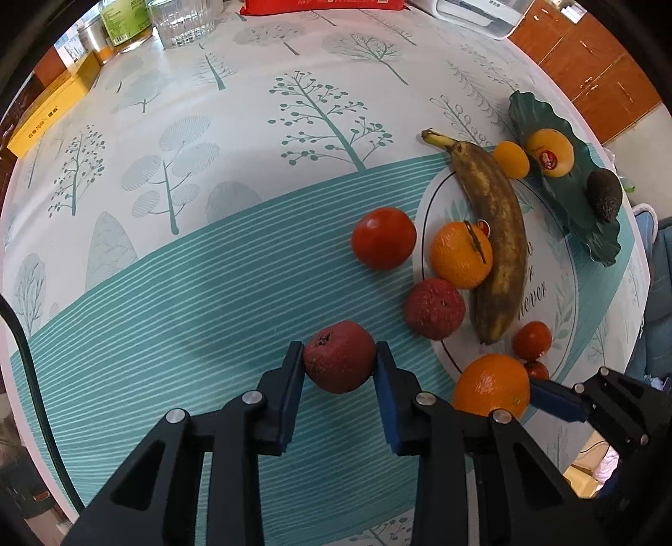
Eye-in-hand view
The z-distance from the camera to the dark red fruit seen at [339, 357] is 102 mm.
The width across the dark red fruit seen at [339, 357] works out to 32 mm.
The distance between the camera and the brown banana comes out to 143 mm.
